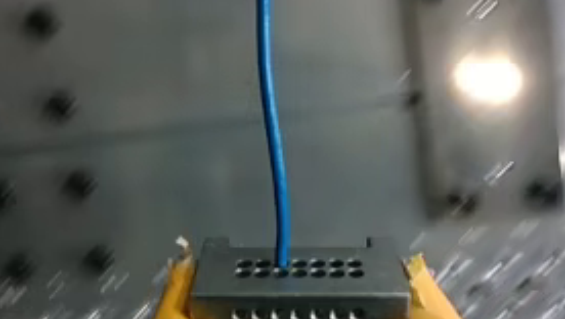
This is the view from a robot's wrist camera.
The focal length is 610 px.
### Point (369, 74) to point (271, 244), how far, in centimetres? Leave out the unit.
7.4

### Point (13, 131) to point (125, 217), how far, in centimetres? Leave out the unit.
5.1

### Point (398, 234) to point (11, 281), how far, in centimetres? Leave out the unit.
15.0

